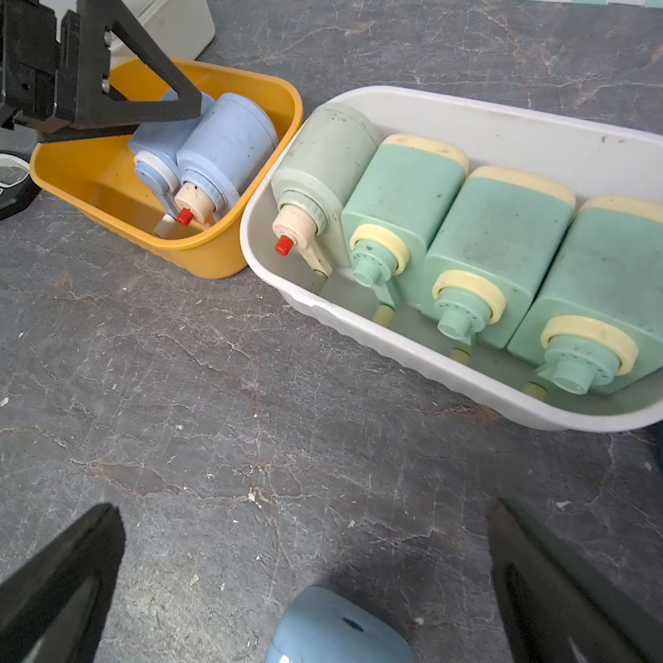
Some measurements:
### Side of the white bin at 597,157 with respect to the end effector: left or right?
right

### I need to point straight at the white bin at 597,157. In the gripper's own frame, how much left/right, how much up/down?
right 176 millimetres, then up 71 millimetres

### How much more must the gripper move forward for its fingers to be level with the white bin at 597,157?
178 millimetres

